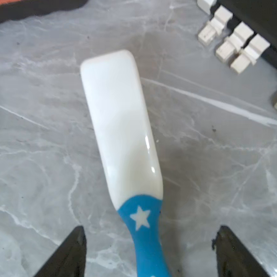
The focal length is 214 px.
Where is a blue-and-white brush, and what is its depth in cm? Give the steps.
Pixel: (122, 124)
Endpoints: (108, 189), (161, 176)
Span in the image = √((161 - 108)² + (189 - 176)²) = 55 px
Real span ≈ 3.3 cm
Depth = focal length · real span / span in the image = 214 · 3.3 / 55 = 12.8 cm
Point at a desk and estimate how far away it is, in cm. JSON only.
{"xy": [192, 124], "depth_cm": 16.2}
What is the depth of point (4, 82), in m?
0.20
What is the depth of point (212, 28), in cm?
16.6
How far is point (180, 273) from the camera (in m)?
0.14
